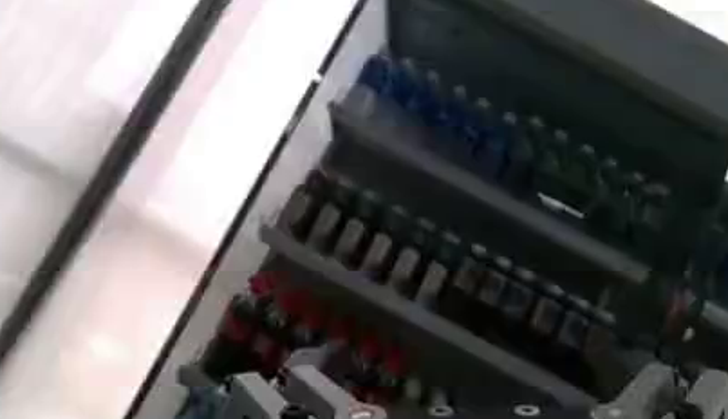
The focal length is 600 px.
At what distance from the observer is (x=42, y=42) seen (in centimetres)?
221.0

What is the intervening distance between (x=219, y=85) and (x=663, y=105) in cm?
148.1

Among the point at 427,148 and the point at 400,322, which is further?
the point at 400,322

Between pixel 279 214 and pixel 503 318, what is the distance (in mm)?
599

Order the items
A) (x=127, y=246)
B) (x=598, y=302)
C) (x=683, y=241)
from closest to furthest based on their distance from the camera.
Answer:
(x=683, y=241) → (x=598, y=302) → (x=127, y=246)

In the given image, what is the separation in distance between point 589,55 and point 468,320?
70.6cm

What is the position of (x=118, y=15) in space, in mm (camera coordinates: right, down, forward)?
(-857, -686, 2212)

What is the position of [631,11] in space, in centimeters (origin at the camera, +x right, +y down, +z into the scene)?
(65.4, -48.5, 138.4)

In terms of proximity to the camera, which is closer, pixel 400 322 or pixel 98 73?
pixel 400 322

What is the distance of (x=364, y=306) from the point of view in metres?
1.686

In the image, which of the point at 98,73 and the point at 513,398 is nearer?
the point at 513,398

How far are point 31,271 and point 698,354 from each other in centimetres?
210.8

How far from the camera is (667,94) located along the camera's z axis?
1.363 metres

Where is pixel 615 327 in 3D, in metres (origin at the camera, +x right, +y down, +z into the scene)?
(0.621, 0.293, 1.410)

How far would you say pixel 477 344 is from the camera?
136.2 centimetres

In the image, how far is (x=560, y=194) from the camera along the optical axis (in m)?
1.475

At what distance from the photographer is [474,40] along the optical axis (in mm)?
1566

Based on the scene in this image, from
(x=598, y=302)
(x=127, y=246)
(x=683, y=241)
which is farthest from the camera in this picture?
(x=127, y=246)

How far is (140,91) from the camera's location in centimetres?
217.3

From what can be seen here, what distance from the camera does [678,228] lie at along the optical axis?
141.5 cm

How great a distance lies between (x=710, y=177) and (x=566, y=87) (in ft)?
1.456

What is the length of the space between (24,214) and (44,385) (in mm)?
569

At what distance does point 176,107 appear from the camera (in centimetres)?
216.9
